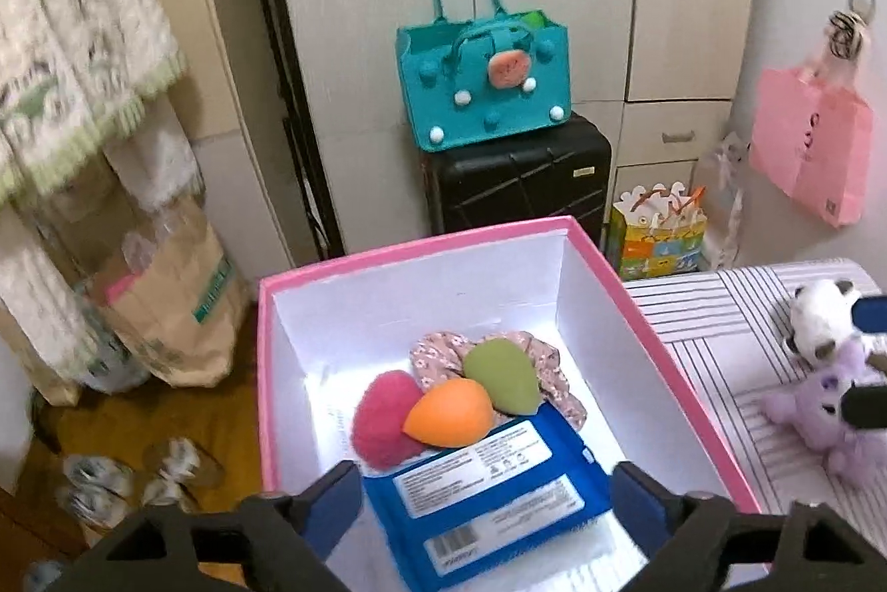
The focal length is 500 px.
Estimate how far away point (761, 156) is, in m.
0.945
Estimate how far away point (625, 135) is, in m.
1.115
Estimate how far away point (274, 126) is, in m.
1.076
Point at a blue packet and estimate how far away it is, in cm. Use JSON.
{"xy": [461, 511], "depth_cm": 27.0}
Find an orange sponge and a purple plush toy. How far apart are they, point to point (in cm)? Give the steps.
Orange sponge: at (454, 415), depth ≈ 28.2 cm
Purple plush toy: at (808, 406), depth ≈ 31.5 cm
Gap in the image plane ≈ 26.3 cm
Depth gap = 31.5 - 28.2 = 3.3 cm
Distance = √(gap in the image plane² + depth gap²) = √(26.3² + 3.3²) = 26.5 cm
